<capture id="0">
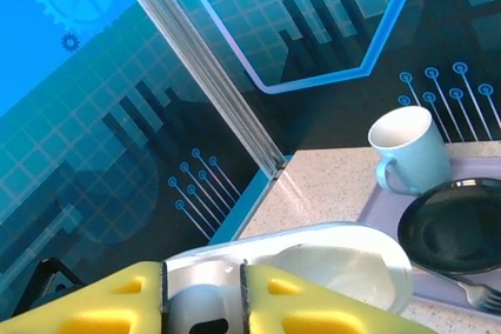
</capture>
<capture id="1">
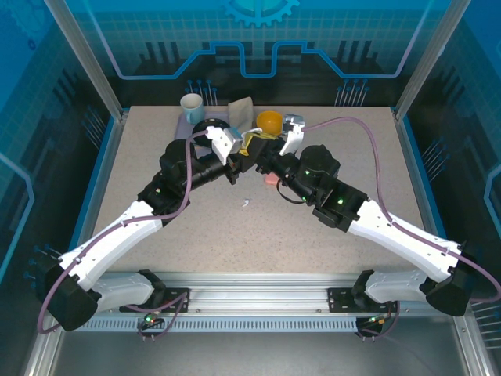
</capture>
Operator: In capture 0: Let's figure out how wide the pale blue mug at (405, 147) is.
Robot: about 90 mm
